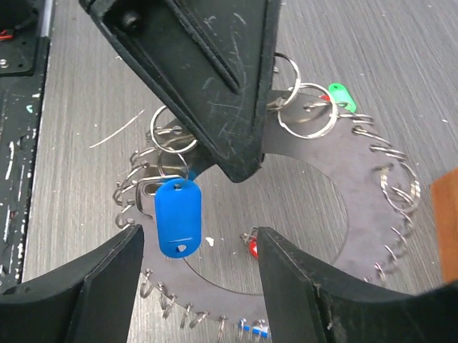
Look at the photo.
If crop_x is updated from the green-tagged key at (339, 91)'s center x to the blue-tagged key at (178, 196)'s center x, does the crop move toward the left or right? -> Left.
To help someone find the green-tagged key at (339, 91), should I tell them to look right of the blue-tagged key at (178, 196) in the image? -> Yes.
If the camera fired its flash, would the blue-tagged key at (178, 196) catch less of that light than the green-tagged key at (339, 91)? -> No.
